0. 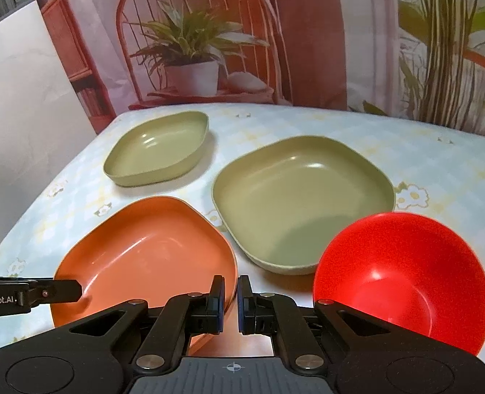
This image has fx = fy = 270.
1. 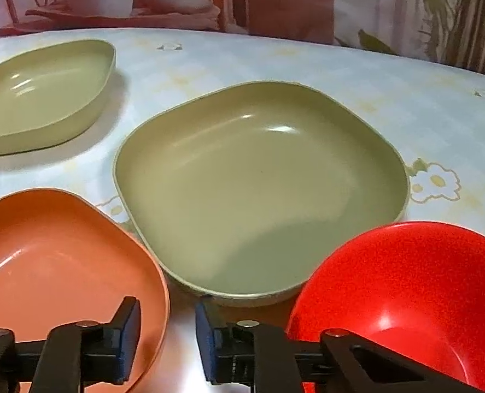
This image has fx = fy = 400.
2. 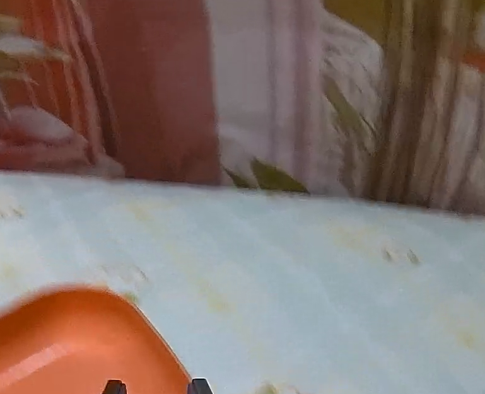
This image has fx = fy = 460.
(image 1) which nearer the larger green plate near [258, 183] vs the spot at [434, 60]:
the larger green plate near [258, 183]
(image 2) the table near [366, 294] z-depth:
29.0 centimeters
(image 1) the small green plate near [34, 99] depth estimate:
33.5 centimeters
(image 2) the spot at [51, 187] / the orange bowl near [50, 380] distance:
22.5 centimeters
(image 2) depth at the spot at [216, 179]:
48.0 centimeters
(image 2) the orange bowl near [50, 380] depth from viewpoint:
22.0 centimeters
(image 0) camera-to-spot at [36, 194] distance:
93.0 centimeters
